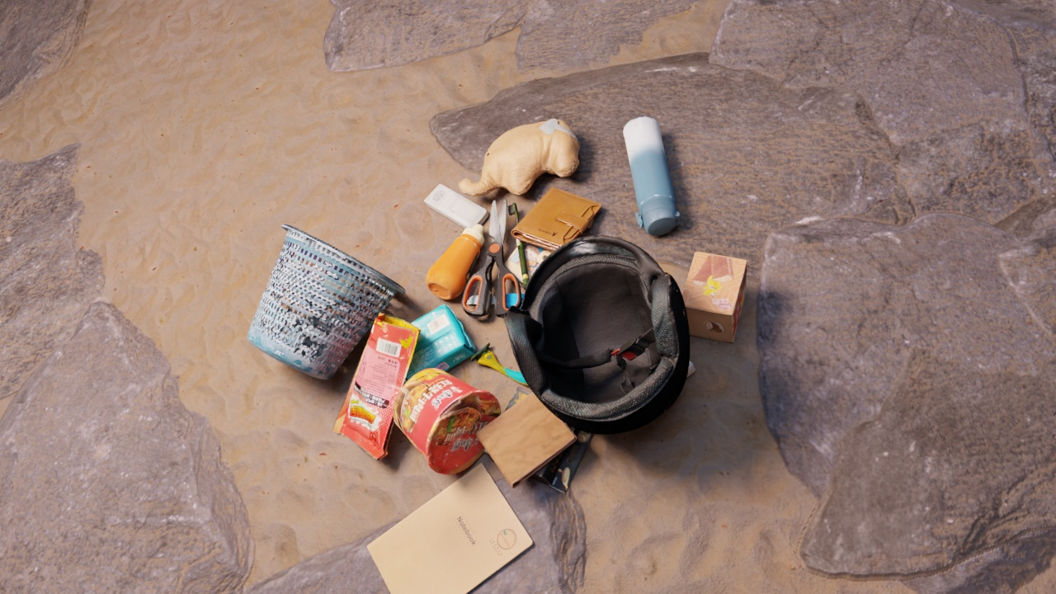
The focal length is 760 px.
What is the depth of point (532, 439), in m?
1.07
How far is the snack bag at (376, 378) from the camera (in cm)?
117.5
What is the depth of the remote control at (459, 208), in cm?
137.7
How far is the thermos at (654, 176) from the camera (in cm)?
127.9
